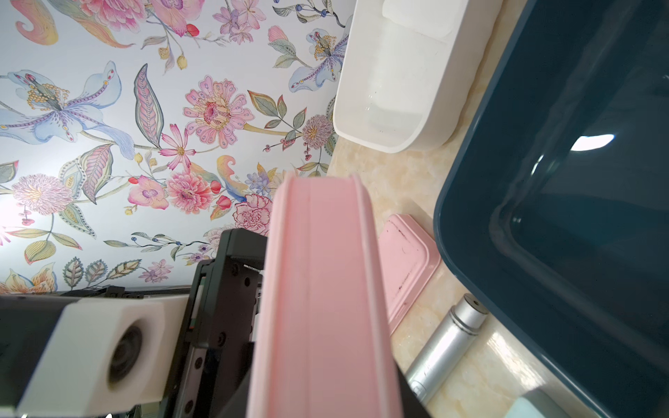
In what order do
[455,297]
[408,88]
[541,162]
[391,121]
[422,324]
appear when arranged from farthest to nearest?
[391,121], [408,88], [422,324], [455,297], [541,162]

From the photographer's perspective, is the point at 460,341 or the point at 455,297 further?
the point at 455,297

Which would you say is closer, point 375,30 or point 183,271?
point 375,30

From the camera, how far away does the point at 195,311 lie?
5.44 inches

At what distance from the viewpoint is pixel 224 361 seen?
0.133 meters

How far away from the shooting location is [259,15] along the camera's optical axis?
477 millimetres

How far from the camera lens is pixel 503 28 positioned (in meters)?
0.243

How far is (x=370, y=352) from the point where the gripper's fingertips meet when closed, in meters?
0.041

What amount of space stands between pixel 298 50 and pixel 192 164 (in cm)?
36.0

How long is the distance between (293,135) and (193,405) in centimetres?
57.0

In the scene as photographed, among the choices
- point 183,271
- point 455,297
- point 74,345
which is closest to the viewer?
point 74,345

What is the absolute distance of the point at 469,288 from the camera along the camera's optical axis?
180 mm

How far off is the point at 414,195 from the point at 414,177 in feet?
0.084

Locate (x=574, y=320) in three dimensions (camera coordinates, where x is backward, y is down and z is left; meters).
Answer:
(-0.162, 0.078, -0.172)

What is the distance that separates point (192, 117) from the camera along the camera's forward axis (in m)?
0.532

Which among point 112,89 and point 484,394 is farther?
point 112,89

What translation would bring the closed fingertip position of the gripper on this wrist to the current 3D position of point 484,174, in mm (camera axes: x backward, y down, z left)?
(-95, -71, -128)

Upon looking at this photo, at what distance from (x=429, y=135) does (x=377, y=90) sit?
0.672 ft

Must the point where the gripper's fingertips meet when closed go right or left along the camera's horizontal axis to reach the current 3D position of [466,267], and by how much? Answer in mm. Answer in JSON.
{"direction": "right", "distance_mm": 112}

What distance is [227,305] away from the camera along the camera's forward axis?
0.139 meters

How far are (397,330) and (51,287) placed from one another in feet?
2.903

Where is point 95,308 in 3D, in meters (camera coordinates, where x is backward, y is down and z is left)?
(-0.075, 0.032, 0.074)

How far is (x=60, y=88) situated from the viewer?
43.8 cm

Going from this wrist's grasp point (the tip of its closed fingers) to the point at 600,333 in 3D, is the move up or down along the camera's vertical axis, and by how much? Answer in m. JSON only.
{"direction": "down", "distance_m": 0.032}

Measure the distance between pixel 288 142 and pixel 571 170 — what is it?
55.2 centimetres

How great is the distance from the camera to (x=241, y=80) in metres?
0.527

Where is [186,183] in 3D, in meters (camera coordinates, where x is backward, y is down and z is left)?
(-0.602, -0.042, 0.360)
